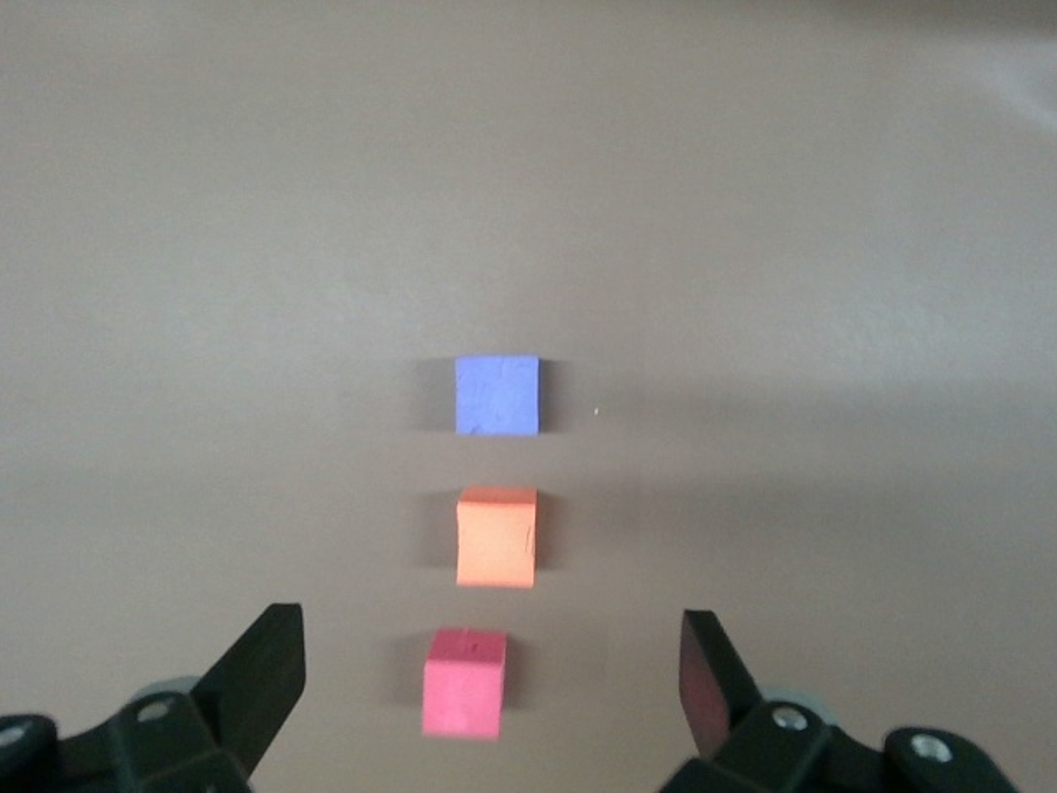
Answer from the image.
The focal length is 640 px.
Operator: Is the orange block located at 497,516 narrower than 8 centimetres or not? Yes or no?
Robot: Yes
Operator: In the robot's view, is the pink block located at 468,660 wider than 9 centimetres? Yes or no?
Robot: No
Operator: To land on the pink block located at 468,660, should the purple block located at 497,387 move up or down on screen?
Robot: down
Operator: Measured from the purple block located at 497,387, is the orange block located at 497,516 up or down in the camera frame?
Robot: down
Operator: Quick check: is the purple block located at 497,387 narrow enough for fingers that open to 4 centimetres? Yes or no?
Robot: No
